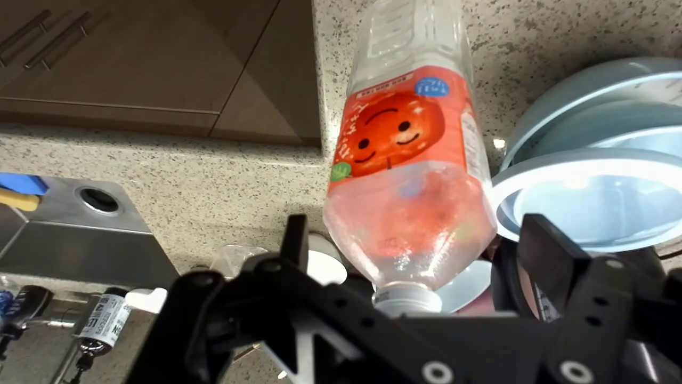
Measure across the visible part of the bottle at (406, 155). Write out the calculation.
Actual size ~ 8.5 cm
Endpoints: (332, 164), (483, 146)
Size in the image = sqrt((483 - 332)**2 + (164 - 146)**2) = 152 px
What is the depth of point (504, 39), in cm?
37.8
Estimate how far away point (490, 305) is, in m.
0.58
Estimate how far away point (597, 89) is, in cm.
30.2
